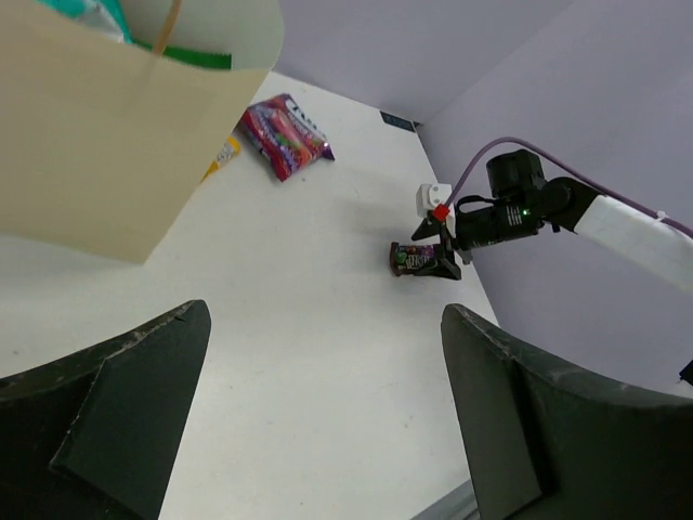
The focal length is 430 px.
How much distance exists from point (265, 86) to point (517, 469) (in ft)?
2.33

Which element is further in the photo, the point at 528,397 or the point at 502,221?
the point at 502,221

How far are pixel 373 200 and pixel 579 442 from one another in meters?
0.69

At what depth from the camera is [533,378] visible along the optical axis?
0.08 metres

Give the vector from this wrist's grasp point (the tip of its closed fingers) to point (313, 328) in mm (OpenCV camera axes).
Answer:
(-26, 65, 390)

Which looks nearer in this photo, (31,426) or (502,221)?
(31,426)

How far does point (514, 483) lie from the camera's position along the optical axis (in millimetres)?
87

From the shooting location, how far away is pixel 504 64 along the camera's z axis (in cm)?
87.2

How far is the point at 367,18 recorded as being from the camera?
0.69m

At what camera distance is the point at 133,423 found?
98 mm

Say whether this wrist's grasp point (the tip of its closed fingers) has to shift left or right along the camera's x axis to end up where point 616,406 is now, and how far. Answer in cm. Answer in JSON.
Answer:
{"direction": "right", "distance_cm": 4.2}

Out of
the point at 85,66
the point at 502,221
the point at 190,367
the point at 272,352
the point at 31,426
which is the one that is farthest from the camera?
the point at 502,221

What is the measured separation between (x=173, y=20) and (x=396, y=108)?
0.67m

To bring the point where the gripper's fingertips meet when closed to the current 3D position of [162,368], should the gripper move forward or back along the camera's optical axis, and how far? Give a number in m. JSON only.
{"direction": "back", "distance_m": 0.035}

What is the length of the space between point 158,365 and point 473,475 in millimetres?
89

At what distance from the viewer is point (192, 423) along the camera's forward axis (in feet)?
1.32

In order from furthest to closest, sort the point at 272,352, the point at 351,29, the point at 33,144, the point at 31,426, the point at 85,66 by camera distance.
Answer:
1. the point at 351,29
2. the point at 272,352
3. the point at 33,144
4. the point at 85,66
5. the point at 31,426

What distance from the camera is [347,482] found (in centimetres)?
47.5

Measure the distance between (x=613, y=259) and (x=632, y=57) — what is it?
1.124ft

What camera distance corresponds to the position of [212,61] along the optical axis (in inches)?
13.72

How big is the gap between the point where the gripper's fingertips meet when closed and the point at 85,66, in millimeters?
180

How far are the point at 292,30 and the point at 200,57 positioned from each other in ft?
1.25

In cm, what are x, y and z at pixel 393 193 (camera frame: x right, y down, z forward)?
(10.3, -13.2, 79.5)

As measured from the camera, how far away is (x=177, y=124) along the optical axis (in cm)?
26.5

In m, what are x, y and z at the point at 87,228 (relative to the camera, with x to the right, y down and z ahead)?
(-0.219, -0.031, 0.367)

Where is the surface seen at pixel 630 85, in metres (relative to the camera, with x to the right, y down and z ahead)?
(0.498, -0.305, 0.715)

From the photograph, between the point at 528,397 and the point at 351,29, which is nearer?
the point at 528,397
